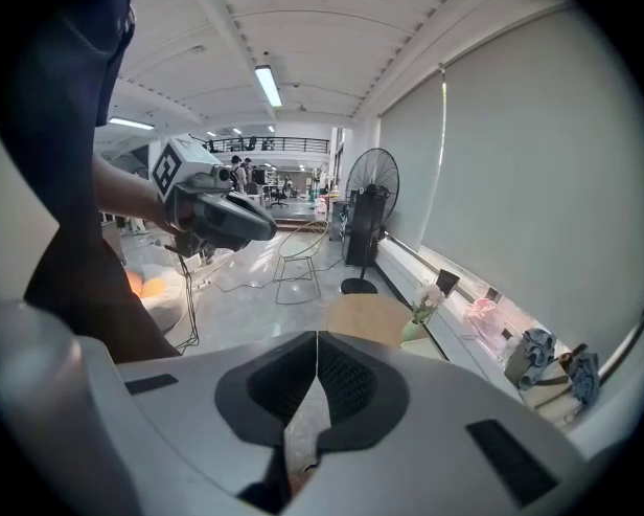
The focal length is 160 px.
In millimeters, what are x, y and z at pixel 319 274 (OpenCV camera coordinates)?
(-34, 218, 2036)

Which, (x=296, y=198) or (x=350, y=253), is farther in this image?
(x=296, y=198)

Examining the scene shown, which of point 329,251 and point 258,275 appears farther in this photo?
point 329,251

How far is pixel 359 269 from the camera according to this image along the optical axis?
2.276 metres

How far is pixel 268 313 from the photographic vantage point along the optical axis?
1.334 m

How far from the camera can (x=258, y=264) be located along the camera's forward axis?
2.097 meters

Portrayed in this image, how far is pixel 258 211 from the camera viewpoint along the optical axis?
0.203m

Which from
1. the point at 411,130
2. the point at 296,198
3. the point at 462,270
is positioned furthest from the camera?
the point at 296,198

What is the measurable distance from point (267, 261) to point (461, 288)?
2.301 metres

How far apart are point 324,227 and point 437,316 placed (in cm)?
309.0

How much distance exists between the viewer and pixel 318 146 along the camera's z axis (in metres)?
3.884

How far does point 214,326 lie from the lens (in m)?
1.098

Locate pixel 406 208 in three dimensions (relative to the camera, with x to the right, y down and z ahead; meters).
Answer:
(1.080, -0.625, 1.833)

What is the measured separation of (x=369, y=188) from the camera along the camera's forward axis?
140.5 cm

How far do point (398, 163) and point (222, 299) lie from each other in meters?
2.779

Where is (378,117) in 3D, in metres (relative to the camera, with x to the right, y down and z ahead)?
(1.079, -2.609, 2.257)

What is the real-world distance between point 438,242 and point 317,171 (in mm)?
3985

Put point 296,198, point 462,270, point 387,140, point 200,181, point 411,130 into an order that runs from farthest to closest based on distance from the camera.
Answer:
point 296,198
point 387,140
point 411,130
point 462,270
point 200,181

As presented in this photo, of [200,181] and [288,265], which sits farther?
[288,265]

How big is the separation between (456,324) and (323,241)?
267.1cm

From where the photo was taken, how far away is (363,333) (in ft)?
2.259

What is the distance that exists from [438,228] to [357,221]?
1013 mm

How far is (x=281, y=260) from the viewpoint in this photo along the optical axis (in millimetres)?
2285
